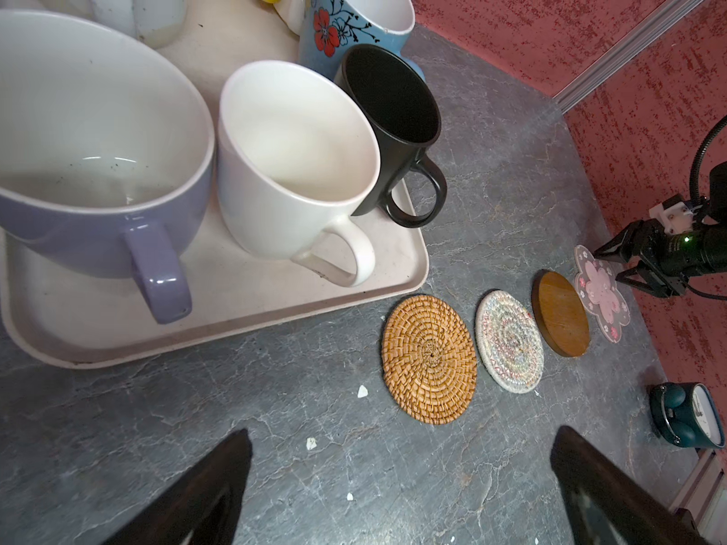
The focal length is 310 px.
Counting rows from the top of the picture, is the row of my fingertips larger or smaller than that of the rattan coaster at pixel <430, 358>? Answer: larger
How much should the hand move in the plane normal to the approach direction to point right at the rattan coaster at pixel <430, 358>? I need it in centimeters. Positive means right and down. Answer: 2.8, 10.3
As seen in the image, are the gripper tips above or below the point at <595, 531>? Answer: above
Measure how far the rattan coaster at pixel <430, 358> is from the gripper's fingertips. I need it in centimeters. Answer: 18.6
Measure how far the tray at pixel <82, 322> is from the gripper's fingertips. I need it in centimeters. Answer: 18.5
